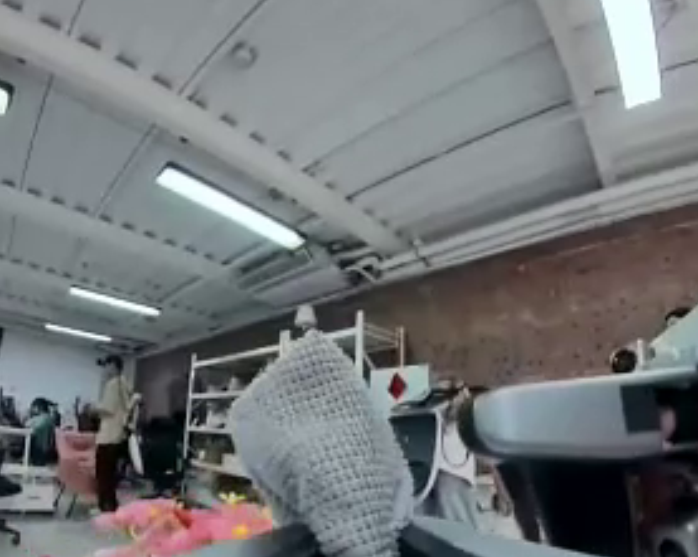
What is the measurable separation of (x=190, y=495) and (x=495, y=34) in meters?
5.49

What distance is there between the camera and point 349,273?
3936 mm

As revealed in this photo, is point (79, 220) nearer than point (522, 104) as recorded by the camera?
No

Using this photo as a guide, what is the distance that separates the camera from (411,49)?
1986 millimetres

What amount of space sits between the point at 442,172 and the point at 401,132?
0.54 metres

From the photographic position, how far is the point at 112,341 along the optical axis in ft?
17.82

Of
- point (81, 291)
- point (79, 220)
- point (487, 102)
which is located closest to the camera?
point (487, 102)

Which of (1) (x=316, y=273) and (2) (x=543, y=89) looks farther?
(1) (x=316, y=273)

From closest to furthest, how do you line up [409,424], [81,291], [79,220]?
[409,424], [79,220], [81,291]

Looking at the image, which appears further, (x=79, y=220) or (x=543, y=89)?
(x=79, y=220)

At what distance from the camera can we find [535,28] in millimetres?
1769

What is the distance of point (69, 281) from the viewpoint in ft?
15.89

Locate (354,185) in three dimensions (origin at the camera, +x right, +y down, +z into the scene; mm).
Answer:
(40, -780, 3180)

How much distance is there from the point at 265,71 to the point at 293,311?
3160 mm

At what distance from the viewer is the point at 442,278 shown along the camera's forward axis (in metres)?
3.58

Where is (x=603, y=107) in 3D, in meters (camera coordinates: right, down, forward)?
(1.604, -1.145, 2.119)

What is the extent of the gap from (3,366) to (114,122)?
4410 millimetres

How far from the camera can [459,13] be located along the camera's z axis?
1.76 meters

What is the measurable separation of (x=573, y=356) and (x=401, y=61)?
7.694 ft

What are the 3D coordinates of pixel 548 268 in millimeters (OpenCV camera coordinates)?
(1631, -113, 2940)

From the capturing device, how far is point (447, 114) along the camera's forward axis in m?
2.41

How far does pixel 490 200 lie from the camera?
3.23m

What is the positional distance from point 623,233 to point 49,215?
5.09 metres
